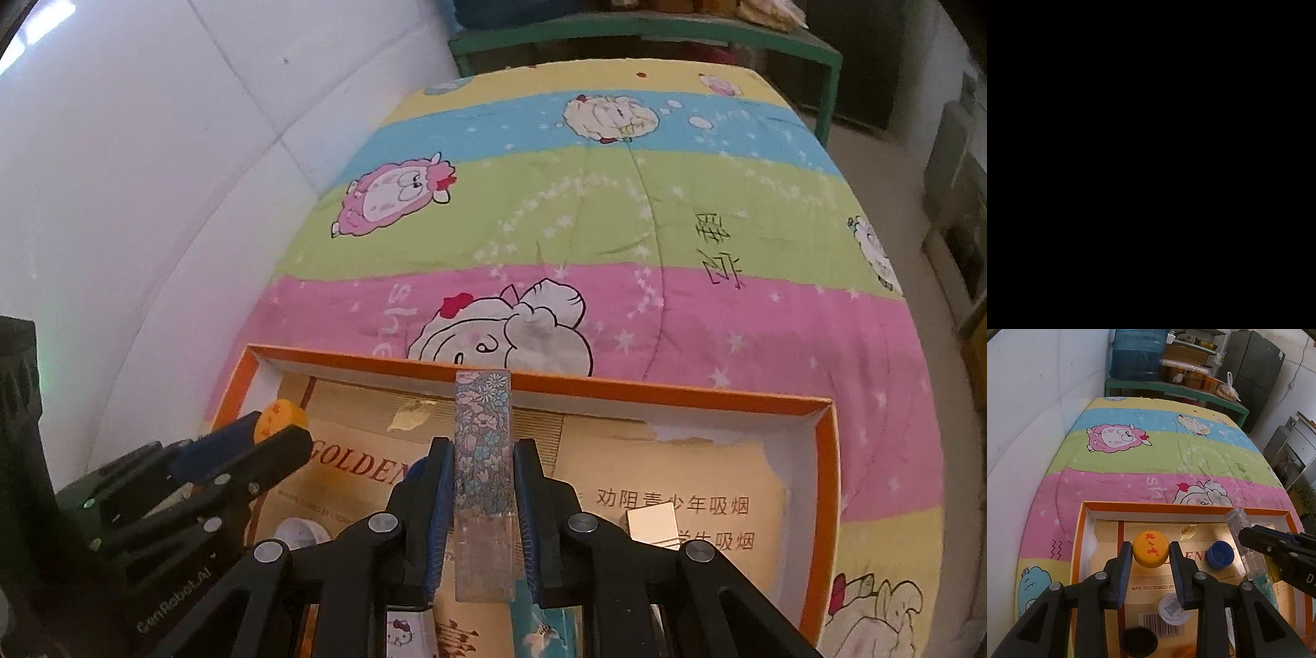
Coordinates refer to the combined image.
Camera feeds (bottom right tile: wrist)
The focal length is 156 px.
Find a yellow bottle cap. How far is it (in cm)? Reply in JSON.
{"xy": [1150, 548], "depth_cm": 11.5}
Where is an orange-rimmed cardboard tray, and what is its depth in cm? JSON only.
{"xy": [1160, 507], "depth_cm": 15.0}
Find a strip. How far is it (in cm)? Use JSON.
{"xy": [1239, 521], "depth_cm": 14.5}
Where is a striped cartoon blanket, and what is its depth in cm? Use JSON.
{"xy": [1158, 455], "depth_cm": 24.5}
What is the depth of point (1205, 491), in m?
0.212
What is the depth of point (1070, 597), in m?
0.064
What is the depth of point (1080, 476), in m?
0.194
